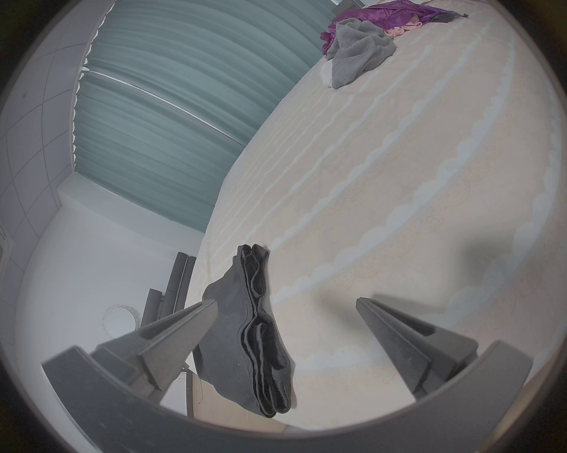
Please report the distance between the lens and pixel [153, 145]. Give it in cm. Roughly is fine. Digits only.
126
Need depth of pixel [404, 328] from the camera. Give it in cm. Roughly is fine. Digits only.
5
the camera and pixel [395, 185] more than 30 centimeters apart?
No.
